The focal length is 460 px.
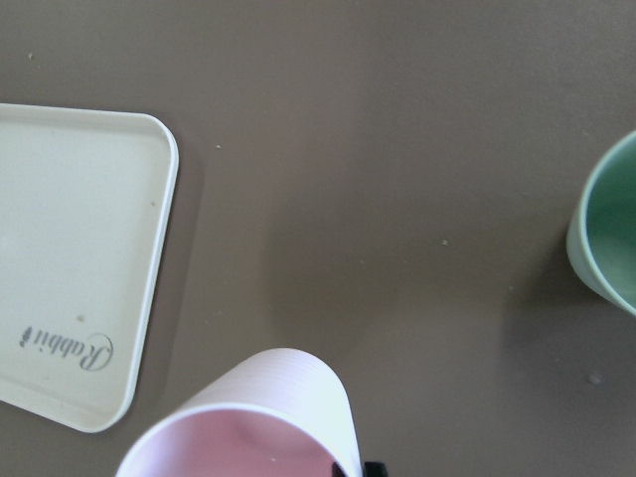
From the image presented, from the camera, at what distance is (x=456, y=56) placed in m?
0.271

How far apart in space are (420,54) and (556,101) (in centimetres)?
8.2

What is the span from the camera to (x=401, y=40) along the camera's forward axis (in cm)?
28.3

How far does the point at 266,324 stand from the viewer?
28.9 cm

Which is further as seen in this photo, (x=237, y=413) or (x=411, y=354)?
(x=411, y=354)

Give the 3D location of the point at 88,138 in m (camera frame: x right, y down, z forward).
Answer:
(-0.177, -0.076, 0.352)

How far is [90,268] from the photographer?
33.7cm

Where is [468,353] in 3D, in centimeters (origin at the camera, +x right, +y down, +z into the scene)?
(8.1, 6.3, 25.0)

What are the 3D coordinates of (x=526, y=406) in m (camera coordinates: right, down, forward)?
(0.107, 0.088, 0.238)

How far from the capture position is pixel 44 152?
36.6cm

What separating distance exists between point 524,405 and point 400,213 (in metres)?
0.122

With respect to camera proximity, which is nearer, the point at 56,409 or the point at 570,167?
the point at 570,167

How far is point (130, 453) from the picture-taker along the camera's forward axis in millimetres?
146

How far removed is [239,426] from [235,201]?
151 mm

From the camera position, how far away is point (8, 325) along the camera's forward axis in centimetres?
35.7

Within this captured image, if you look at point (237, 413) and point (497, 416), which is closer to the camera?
point (237, 413)

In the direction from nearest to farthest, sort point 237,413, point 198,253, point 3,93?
1. point 237,413
2. point 198,253
3. point 3,93

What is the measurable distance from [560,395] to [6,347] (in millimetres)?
385

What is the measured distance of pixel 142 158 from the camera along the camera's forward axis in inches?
13.12

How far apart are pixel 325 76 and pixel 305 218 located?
0.093m

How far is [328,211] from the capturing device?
285 millimetres

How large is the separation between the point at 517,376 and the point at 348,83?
19.7cm

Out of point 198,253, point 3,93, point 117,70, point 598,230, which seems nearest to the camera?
point 598,230
